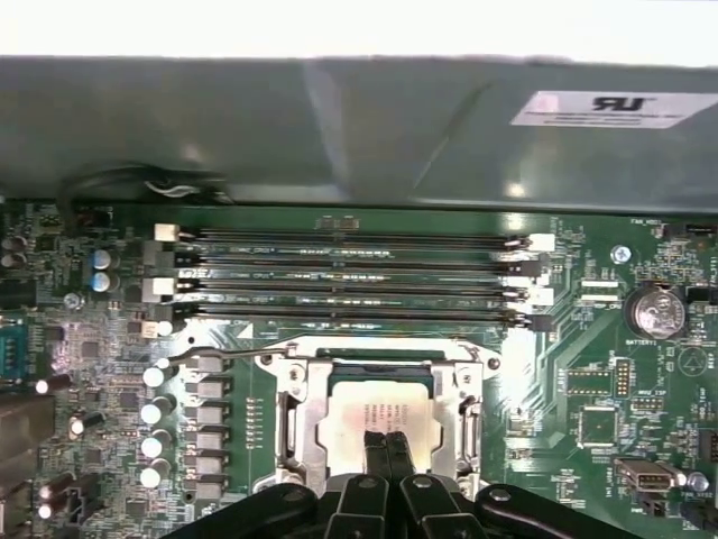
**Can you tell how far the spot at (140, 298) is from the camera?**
184 mm from the camera.

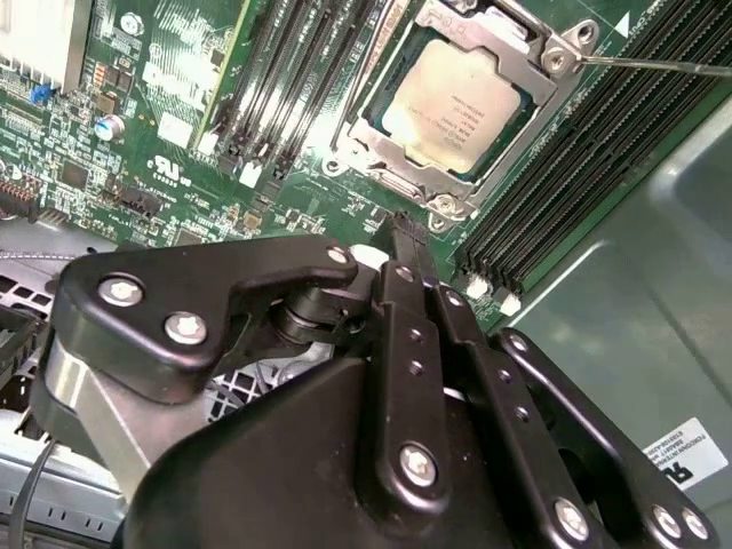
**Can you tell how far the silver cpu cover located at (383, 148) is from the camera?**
187 mm from the camera.

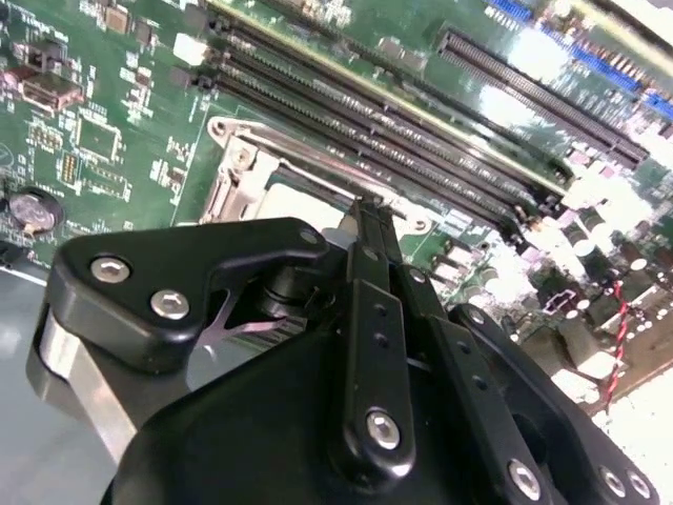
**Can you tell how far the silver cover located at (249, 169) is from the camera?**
170 mm from the camera.

